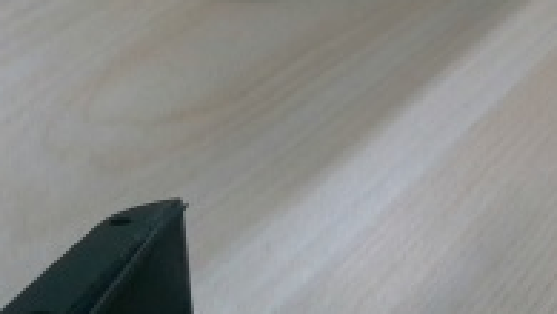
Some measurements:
(1) how far is it the point at (375,226) to the point at (372,81)
I need it in metres.
Solution: 0.045
(2) Depth of the point at (58,306) from the viewer in metres?
Solution: 0.065
(3) please estimate depth for the point at (255,249)
I need it in metres.
Solution: 0.139
(4) which is deeper the point at (375,226) or the point at (184,61)
Solution: point at (184,61)
